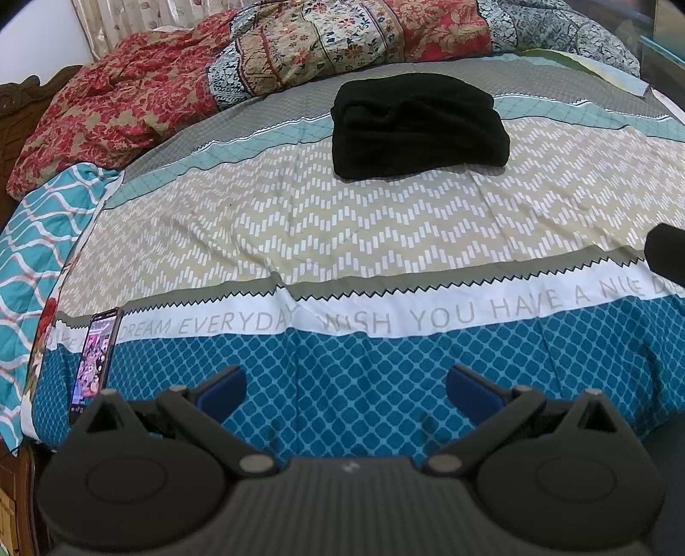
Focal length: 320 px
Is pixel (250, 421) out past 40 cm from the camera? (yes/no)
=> No.
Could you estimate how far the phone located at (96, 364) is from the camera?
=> 29.3 cm.
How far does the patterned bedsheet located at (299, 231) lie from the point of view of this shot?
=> 33.7 cm.
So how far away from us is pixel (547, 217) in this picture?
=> 27.4 cm.
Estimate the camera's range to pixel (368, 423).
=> 21.1 cm.
